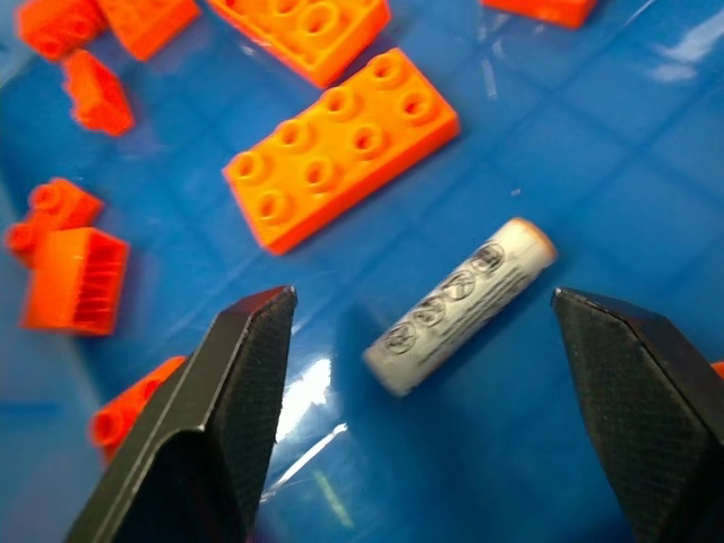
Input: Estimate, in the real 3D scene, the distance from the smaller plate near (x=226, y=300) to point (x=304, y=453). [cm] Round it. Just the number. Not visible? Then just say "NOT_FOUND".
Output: NOT_FOUND
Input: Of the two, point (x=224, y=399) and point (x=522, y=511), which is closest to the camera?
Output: point (x=224, y=399)
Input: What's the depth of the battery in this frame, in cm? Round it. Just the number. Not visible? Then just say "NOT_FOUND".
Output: 10
